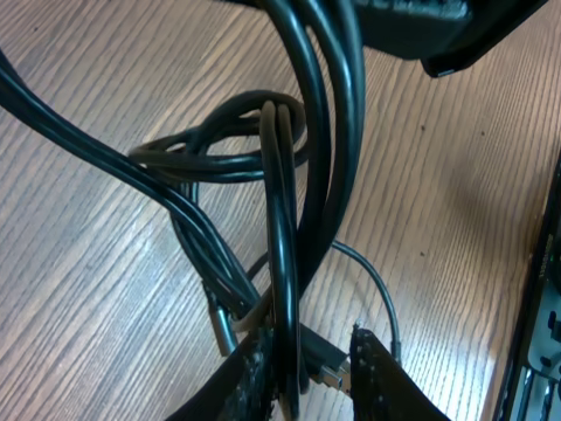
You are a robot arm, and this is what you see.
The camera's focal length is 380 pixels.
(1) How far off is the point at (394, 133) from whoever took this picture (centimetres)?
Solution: 36.2
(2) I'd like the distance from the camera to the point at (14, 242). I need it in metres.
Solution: 0.298
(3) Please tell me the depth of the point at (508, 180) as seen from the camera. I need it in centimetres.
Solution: 36.5
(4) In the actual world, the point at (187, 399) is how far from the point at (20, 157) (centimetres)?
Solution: 22.6
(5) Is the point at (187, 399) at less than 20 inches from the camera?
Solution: Yes
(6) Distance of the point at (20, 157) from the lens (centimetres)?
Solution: 31.5
